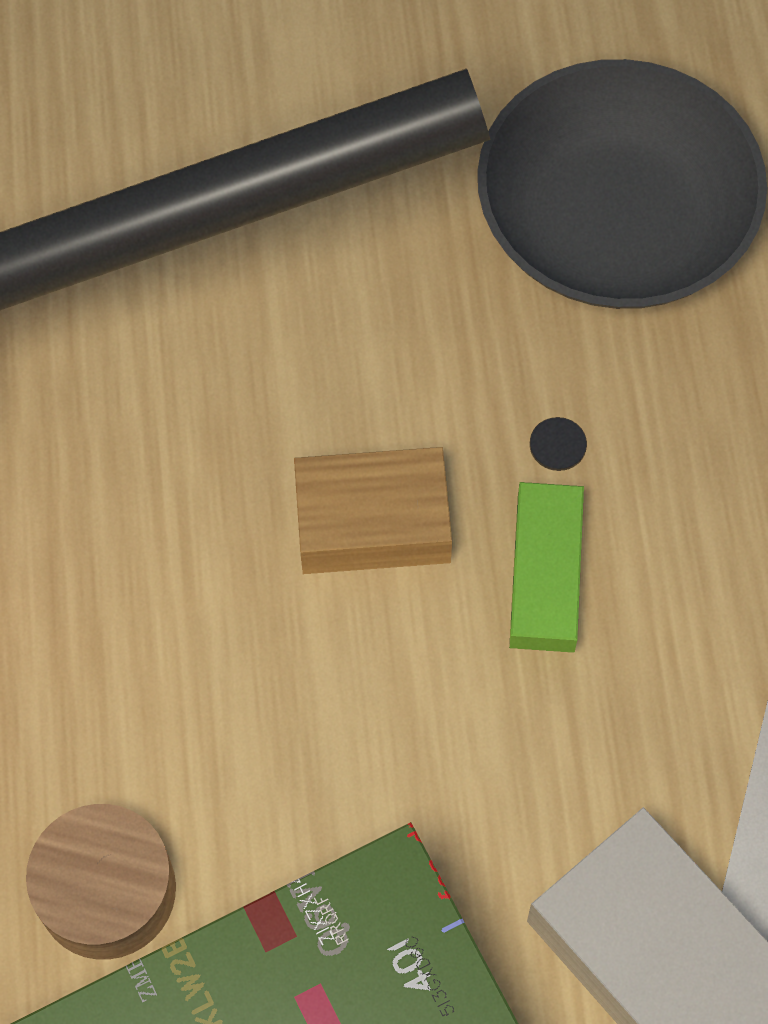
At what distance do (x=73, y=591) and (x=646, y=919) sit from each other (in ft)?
0.691

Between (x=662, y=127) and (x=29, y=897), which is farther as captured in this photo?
(x=662, y=127)

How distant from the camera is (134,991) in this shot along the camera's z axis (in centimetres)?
58.1

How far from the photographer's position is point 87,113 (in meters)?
0.765

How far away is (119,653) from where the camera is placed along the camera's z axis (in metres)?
0.683

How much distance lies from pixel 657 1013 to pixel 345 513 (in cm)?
18.2

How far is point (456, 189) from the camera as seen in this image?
0.751 meters

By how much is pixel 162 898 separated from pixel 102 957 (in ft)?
0.098

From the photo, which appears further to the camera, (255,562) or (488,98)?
(488,98)

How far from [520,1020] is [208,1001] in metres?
0.106

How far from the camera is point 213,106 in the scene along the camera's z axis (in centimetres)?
76.5

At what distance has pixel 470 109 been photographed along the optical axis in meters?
0.618

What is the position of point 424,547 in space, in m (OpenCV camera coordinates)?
(0.013, 0.011, 0.681)

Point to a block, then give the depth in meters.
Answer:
(547, 567), 0.681 meters

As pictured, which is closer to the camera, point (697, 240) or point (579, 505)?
point (579, 505)

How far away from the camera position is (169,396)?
2.361ft

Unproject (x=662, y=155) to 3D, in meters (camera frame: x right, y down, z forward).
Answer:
(0.097, -0.125, 0.750)

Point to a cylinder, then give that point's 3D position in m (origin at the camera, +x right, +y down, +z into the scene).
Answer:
[101, 881], at (-0.083, 0.109, 0.632)

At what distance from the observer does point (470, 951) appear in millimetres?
585
